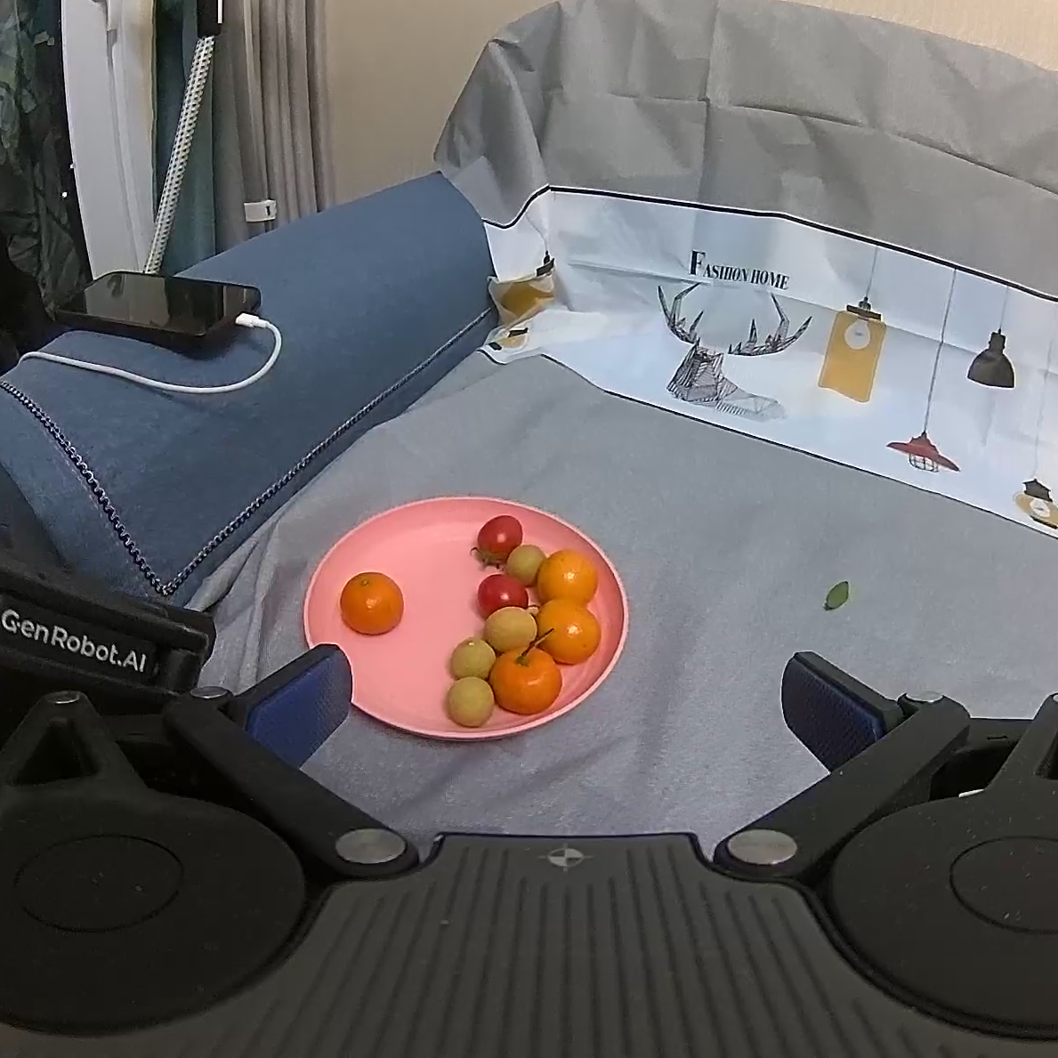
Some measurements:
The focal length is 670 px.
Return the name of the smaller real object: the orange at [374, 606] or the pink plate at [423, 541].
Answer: orange
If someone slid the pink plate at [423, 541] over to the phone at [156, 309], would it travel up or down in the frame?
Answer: up
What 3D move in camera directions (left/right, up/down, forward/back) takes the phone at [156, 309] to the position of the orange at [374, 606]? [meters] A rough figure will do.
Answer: 0.17 to the right, 0.19 down and 0.00 forward
